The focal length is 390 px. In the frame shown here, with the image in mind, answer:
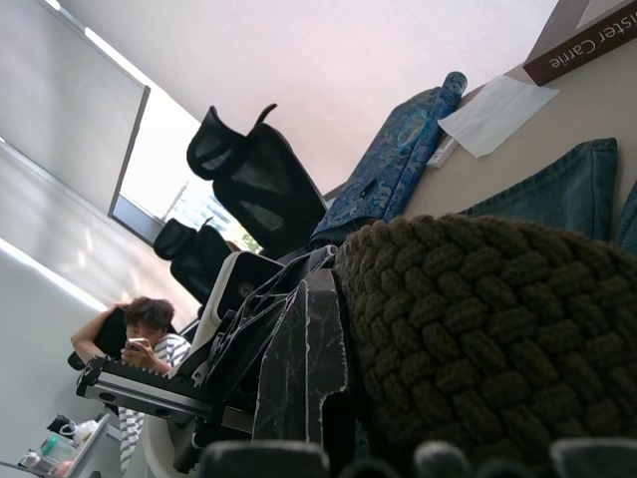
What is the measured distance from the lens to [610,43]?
1.373 ft

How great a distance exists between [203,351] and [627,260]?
0.482 ft

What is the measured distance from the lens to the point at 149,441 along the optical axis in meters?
0.156

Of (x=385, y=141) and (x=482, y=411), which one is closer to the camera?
(x=482, y=411)

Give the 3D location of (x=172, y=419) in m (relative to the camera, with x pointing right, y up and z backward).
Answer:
(-0.052, -0.064, -0.137)

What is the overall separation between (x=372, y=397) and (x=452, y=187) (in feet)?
1.690

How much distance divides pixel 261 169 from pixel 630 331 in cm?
111.7

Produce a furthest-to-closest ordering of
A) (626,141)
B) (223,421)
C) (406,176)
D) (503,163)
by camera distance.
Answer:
(406,176) > (503,163) > (626,141) > (223,421)

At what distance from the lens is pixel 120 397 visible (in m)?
0.132

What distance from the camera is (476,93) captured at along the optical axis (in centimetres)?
68.5

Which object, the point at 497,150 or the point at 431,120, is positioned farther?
the point at 431,120

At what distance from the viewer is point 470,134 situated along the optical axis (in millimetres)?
601

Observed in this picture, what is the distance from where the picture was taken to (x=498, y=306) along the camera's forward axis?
2.58 inches

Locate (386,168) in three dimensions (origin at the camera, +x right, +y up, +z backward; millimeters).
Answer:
(119, 124, -683)

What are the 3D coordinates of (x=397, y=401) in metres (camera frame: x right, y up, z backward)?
(0.013, -0.028, -0.066)

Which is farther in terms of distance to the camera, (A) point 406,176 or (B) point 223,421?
(A) point 406,176

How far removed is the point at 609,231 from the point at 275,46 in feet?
3.346

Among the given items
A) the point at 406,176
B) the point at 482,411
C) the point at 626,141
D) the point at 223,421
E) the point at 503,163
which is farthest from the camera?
the point at 406,176

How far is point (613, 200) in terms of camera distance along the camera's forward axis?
30.1 centimetres

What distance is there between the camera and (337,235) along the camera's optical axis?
642mm

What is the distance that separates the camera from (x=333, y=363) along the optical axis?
6.7cm

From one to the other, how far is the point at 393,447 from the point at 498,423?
0.70 inches

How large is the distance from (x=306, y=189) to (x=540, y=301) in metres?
1.039
